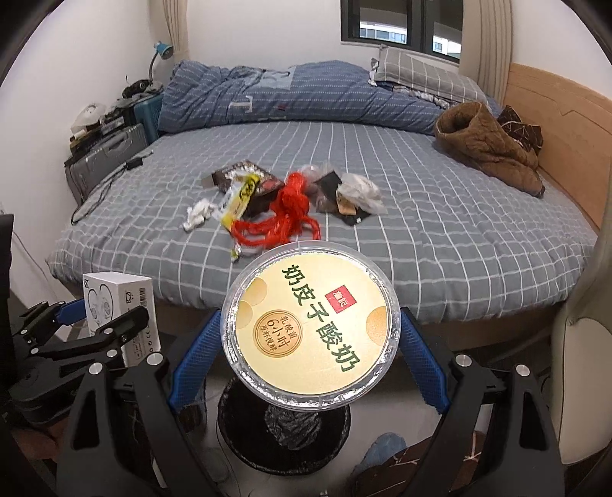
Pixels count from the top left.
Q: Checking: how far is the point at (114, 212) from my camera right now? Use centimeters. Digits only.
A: 46.1
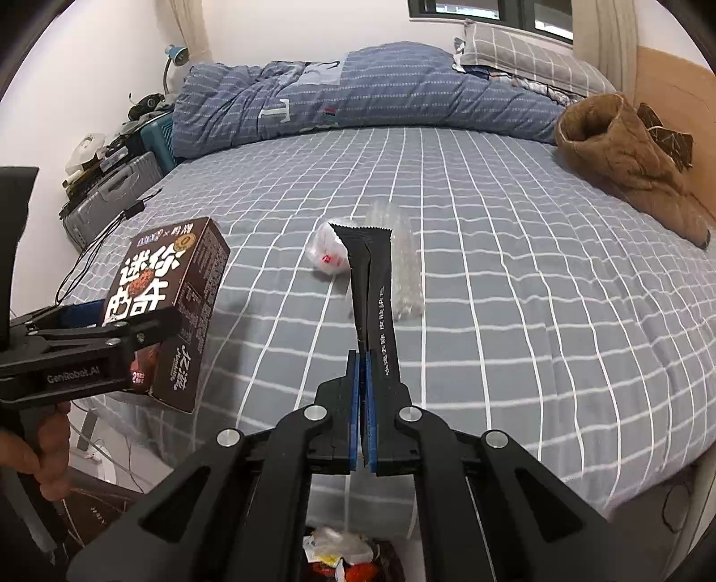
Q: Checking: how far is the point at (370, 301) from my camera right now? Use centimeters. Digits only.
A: 12.4
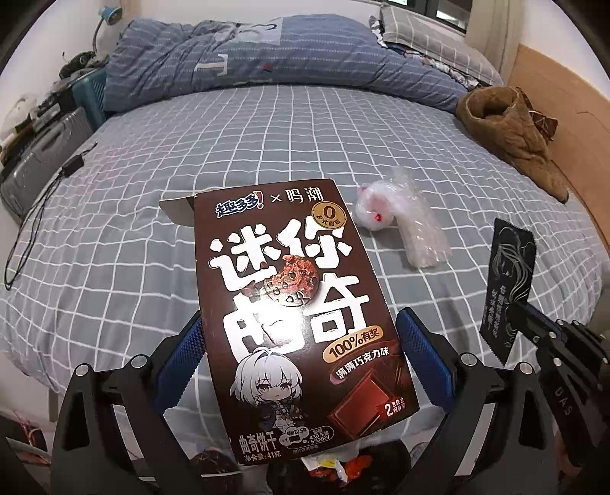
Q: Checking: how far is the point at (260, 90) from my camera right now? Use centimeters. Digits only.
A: 65.3
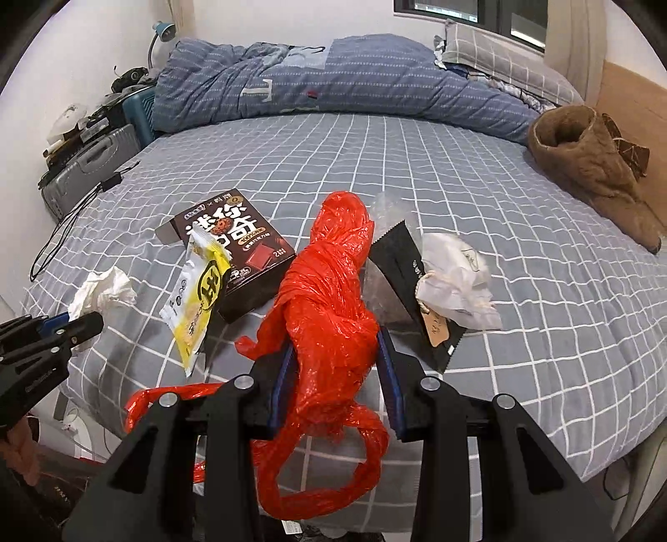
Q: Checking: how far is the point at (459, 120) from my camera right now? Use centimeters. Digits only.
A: 68.1
